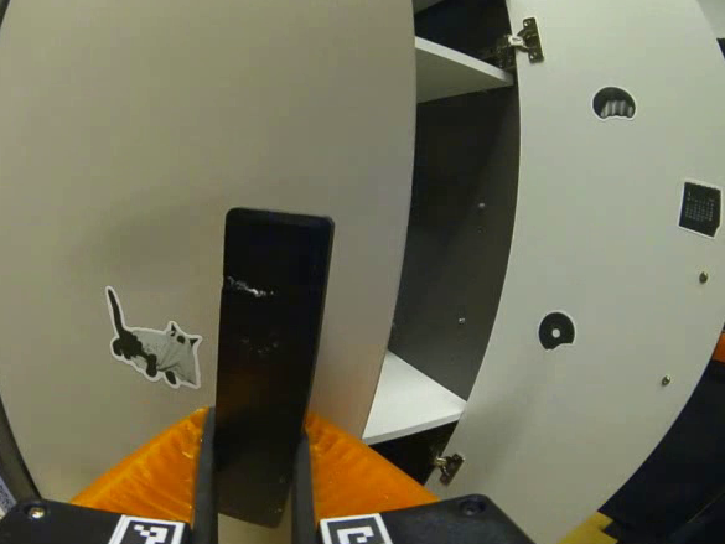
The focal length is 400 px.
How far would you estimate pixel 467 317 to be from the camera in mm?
477

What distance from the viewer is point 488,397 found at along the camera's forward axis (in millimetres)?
424

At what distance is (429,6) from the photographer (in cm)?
44.4

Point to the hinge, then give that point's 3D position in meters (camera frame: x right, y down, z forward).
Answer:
(521, 40), at (0.193, -0.264, 0.333)

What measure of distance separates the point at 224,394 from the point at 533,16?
0.460 metres

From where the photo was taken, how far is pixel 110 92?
0.376 feet

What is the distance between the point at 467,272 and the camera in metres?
0.477

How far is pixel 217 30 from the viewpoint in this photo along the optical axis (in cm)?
11.0

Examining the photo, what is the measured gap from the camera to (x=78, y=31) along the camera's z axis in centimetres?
10.7

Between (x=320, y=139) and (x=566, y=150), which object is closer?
(x=320, y=139)

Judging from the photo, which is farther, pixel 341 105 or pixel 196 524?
pixel 341 105

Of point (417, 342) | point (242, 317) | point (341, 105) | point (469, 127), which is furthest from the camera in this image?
point (417, 342)

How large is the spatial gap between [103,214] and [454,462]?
1.633 feet

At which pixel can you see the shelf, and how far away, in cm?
(455, 70), 35.3 cm

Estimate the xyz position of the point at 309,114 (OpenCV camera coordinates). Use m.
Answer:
(-0.015, -0.058, 0.120)

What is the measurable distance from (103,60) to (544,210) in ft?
1.240

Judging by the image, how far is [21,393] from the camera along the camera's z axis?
0.167m

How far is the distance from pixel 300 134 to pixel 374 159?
0.026 meters

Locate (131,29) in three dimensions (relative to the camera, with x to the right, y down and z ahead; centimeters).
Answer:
(-8.3, -10.9, 10.7)
